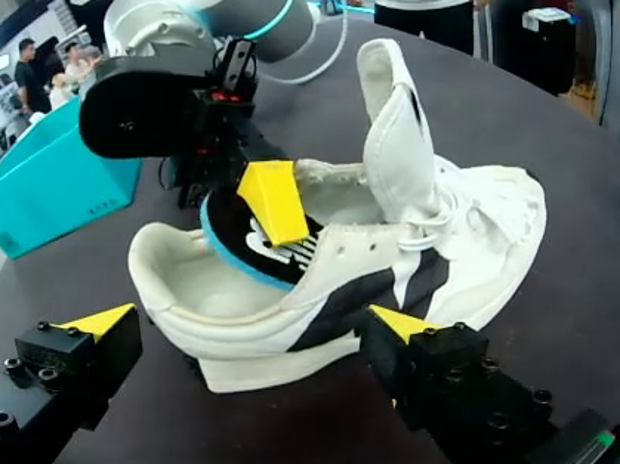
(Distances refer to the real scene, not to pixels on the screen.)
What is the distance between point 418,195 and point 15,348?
0.46 metres

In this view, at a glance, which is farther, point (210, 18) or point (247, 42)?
point (210, 18)

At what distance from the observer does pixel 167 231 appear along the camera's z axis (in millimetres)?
164

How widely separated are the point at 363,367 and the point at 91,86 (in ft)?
0.80

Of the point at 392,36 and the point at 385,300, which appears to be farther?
the point at 392,36

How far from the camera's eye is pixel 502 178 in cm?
18.8

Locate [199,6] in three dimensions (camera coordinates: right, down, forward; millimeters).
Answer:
(-97, -211, 224)

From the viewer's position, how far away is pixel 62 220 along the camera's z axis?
0.37m

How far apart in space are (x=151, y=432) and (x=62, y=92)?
3393mm

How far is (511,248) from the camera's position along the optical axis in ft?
0.55

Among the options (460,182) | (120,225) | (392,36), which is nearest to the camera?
(460,182)

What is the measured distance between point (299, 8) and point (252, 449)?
0.41 meters

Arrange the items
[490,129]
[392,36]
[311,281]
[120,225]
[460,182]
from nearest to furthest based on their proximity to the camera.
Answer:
[311,281]
[460,182]
[490,129]
[120,225]
[392,36]

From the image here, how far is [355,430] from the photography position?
0.551 feet

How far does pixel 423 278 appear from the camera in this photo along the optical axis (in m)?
0.16

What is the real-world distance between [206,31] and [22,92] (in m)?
4.07

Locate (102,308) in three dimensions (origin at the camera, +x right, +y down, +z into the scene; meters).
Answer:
(-0.213, 0.089, 0.272)

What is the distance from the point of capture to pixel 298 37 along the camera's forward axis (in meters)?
0.30

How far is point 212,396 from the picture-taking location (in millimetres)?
199

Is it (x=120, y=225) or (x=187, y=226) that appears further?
(x=120, y=225)

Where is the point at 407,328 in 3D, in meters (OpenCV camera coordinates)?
(0.030, 0.030, 0.090)

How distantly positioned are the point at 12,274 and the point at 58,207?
0.559 ft

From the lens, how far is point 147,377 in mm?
214
